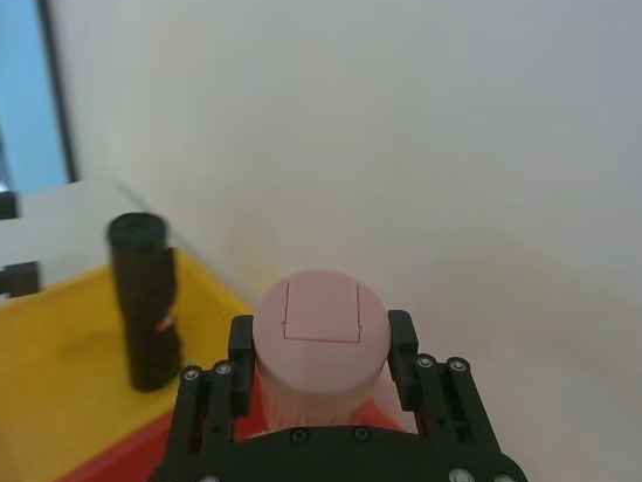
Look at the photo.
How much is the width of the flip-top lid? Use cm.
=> 4.6
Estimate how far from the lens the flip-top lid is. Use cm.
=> 15.3
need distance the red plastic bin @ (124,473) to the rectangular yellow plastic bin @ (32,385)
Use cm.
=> 18.0
